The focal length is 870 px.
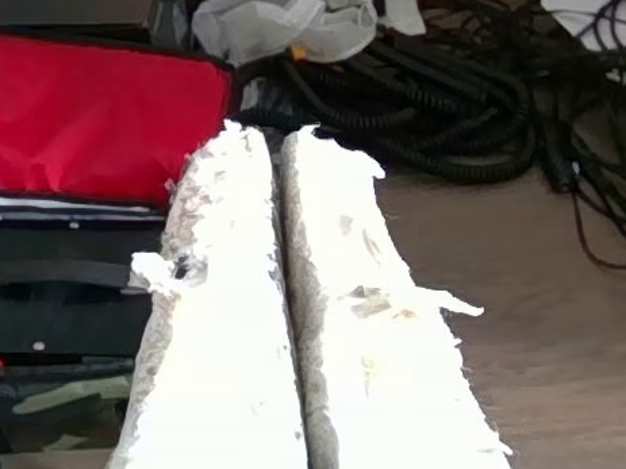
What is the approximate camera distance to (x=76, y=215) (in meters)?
0.845

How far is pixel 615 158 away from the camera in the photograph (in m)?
1.096

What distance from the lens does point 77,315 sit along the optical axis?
0.759 meters

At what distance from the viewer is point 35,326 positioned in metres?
0.749

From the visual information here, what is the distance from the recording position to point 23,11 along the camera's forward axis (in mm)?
916

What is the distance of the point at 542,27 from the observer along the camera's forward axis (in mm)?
1250

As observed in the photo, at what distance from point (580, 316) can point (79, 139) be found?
1.784ft

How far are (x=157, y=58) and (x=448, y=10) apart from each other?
23.33 inches

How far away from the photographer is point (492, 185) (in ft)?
3.529

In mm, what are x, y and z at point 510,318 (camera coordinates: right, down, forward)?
(199, 86, 940)

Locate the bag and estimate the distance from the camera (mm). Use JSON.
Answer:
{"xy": [4, 406], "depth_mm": 717}

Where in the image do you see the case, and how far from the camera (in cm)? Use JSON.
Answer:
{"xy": [31, 319], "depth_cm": 75.6}

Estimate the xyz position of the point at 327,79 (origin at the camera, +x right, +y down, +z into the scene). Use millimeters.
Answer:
(15, -201, 1132)

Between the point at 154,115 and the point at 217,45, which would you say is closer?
the point at 154,115

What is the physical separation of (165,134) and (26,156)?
0.489ft

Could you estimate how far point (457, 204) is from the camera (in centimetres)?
105.4

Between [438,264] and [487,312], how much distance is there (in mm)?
80
